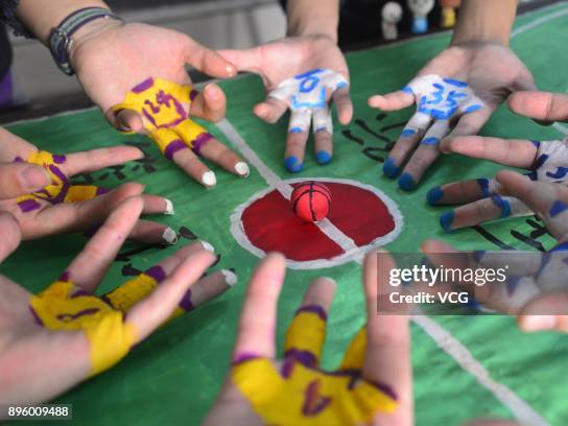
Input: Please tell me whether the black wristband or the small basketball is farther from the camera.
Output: black wristband
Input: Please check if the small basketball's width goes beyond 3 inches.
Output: no
